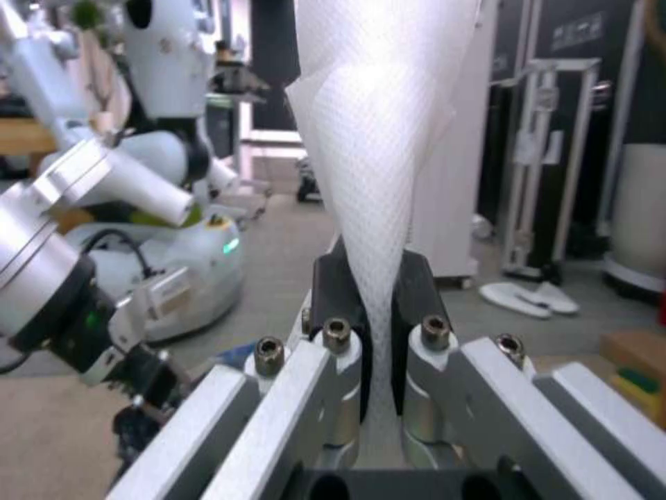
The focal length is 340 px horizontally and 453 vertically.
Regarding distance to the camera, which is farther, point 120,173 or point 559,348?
point 559,348

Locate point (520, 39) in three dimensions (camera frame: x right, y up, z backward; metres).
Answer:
(1.208, 1.022, -2.176)

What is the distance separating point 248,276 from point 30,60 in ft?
2.809

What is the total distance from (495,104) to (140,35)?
1929mm

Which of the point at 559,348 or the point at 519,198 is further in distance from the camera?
the point at 519,198

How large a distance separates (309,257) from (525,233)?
1000mm

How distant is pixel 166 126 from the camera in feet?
3.402

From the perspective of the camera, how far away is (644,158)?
4.300 ft

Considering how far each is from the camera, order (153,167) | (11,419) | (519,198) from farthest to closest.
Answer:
(519,198)
(153,167)
(11,419)

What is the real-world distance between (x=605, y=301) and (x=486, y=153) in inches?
40.87

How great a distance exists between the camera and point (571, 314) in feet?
4.139

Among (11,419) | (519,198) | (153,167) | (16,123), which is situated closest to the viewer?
(11,419)

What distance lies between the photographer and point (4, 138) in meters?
1.153

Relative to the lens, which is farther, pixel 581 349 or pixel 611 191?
pixel 611 191

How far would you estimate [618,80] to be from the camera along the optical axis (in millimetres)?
1579

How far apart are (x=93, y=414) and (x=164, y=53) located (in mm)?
735

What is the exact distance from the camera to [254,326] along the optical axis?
111.5cm

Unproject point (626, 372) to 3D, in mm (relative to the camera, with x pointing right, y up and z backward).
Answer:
(817, -258, -941)

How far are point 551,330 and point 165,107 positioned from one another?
54.55 inches

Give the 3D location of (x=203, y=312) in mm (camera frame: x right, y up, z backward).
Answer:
(-405, -144, -1043)

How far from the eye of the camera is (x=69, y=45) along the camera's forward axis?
91.0 cm

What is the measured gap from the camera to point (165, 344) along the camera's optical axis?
100.8 centimetres

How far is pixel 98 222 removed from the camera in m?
1.112
